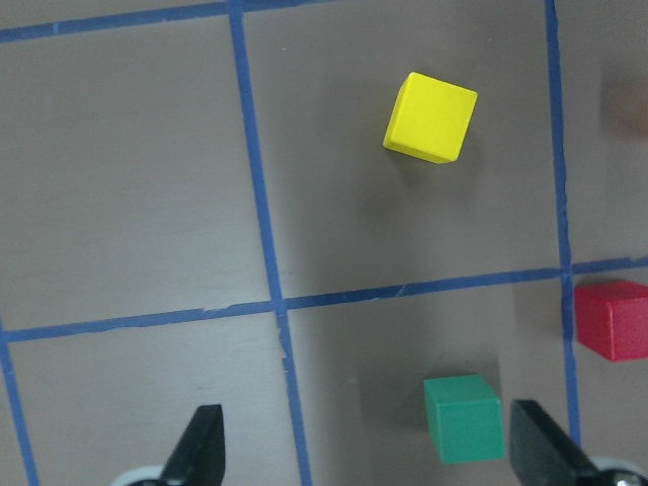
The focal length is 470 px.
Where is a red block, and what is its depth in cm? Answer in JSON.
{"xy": [611, 309], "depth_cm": 35.5}
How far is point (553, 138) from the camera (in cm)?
38.3
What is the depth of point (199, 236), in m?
0.390
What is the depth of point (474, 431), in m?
0.362
